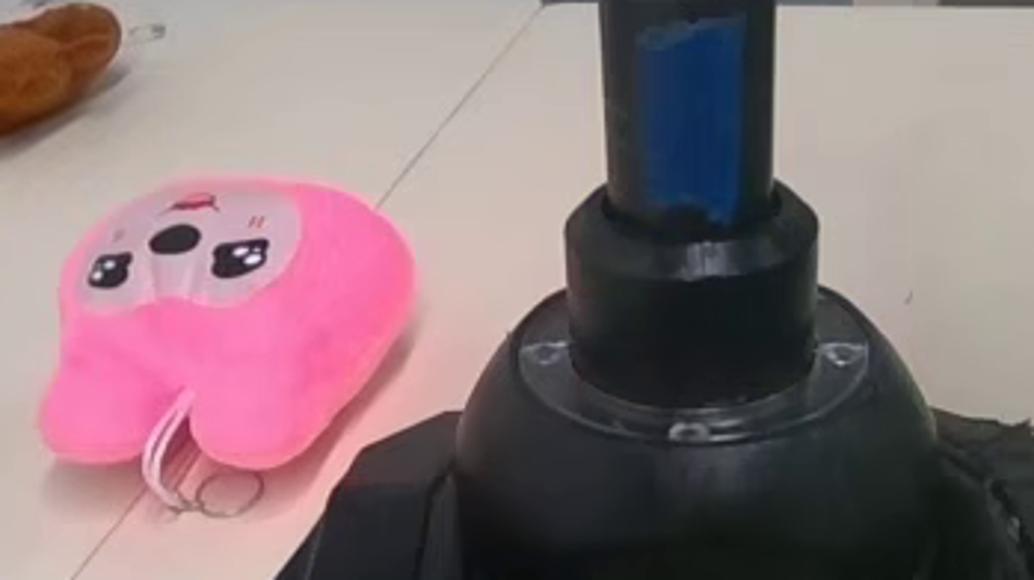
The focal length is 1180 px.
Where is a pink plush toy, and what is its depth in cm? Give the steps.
Location: (235, 306)
Opposite edges: (60, 305), (382, 355)
Size in the image = sqrt((382 - 60)^2 + (355 - 305)^2) = 326 px
Physical size ≈ 8.1 cm
Distance from the camera = focal length * physical size / size in the image = 1180 * 8.1 / 326 = 29.3 cm
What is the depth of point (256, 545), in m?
0.282
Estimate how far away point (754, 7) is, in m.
0.068
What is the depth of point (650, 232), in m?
0.073
